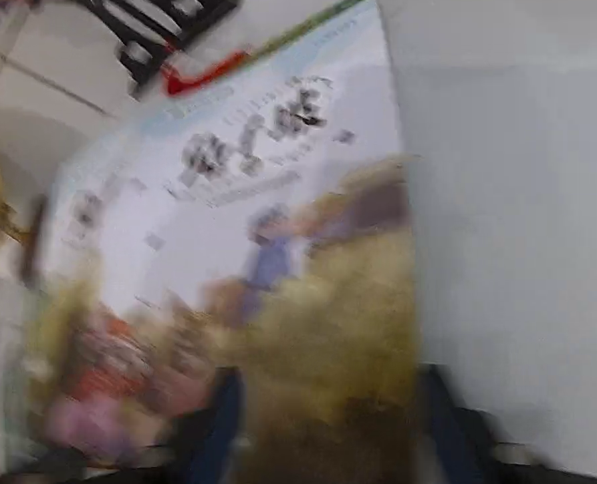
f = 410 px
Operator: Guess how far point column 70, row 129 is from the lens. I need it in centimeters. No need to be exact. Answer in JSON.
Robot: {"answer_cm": 50}
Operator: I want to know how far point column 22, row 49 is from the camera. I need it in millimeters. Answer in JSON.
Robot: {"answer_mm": 381}
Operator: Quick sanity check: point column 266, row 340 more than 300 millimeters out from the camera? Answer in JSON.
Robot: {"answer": false}
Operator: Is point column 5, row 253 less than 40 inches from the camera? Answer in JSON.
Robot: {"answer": true}
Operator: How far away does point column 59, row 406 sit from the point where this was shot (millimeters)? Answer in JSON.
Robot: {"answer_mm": 204}
